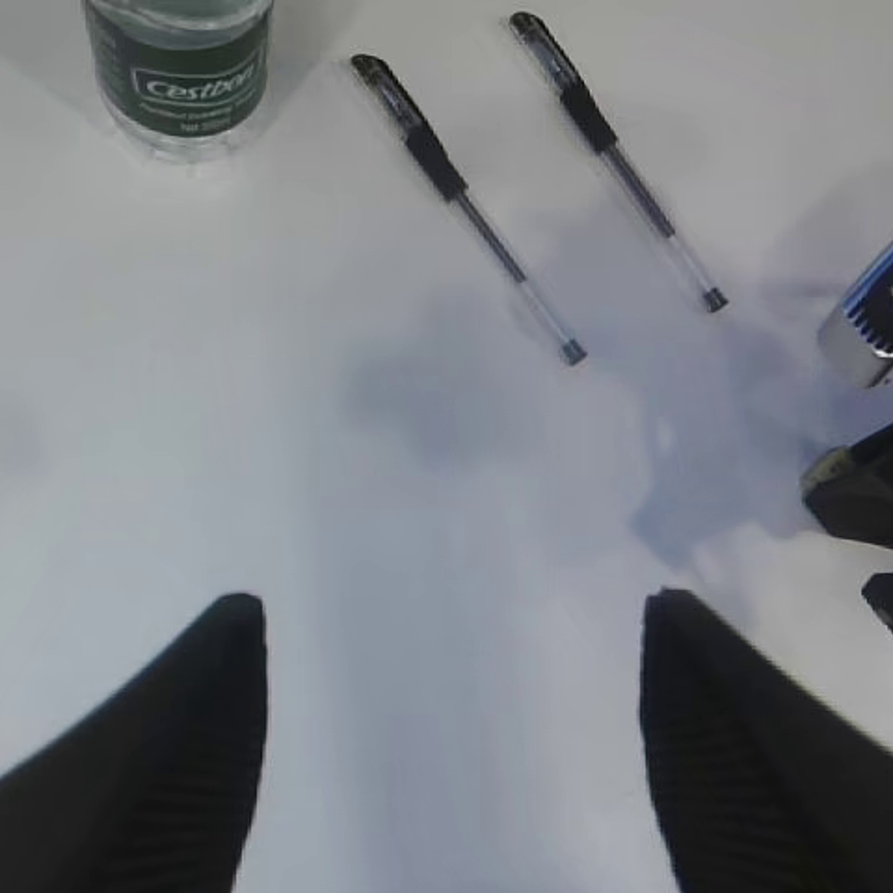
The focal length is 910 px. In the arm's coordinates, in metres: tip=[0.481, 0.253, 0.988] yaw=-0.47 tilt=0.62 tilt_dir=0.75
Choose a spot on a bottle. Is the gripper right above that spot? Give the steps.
Bottle: pixel (181, 64)
Where the gripper would land: (303, 624)
Gap right in the picture: about -0.050 m
Gap up in the picture: about 0.167 m
Picture right, in the arm's axes = (cos(yaw), sin(yaw)) = (cos(-0.47), sin(-0.47)) = (0.892, -0.453)
Picture up, in the arm's axes = (-sin(yaw), cos(yaw)) = (0.453, 0.892)
Move = gap right * picture right + gap up * picture up = -0.050 * (0.892, -0.453) + 0.167 * (0.453, 0.892) = (0.031, 0.172) m
New position = tip + move = (0.481, 0.253) + (0.031, 0.172) = (0.512, 0.425) m
Distance to move = sqrt(0.031^2 + 0.172^2) = 0.175 m
Lined up (within 0.02 m)? 0.175 >= 0.02, so no
